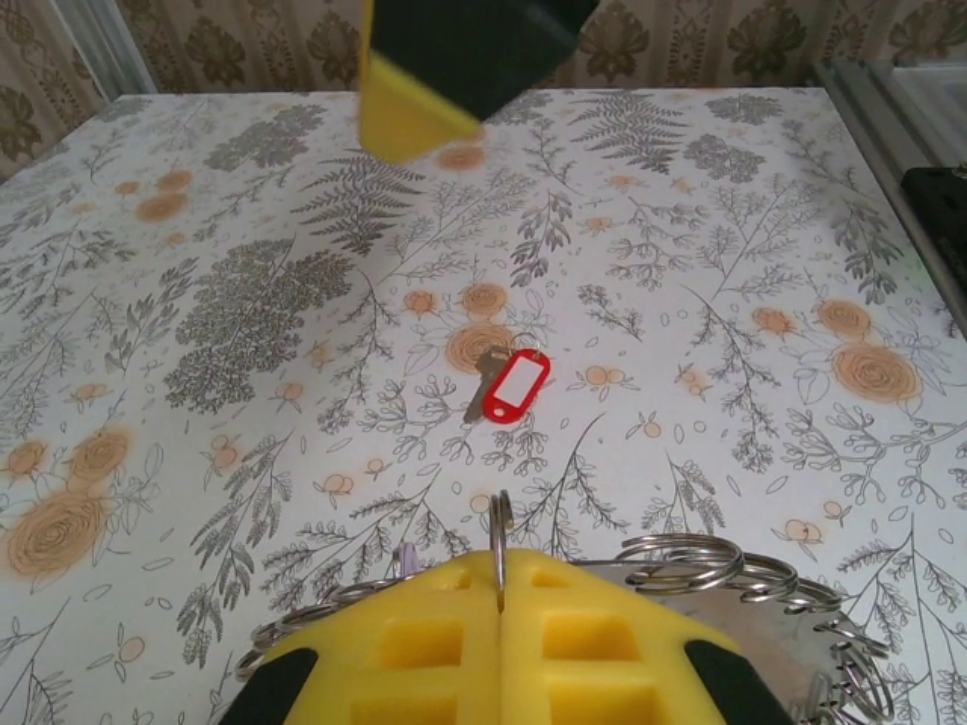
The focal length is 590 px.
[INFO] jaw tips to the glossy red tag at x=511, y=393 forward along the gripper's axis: 0.19 m.
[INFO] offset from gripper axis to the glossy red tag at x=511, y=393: 0.01 m to the right, then 0.07 m down.
